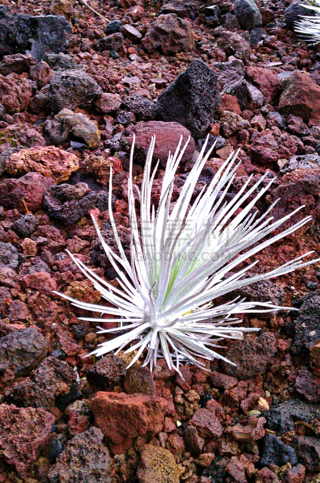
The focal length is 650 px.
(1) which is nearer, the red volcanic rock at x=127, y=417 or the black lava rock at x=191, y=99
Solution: The red volcanic rock
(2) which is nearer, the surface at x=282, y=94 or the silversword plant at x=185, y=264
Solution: The silversword plant at x=185, y=264
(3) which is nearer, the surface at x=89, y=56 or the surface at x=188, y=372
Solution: The surface at x=188, y=372
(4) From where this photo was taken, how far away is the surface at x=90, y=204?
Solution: 106.3 centimeters
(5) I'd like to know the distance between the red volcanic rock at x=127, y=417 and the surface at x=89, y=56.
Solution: 92.5 centimeters
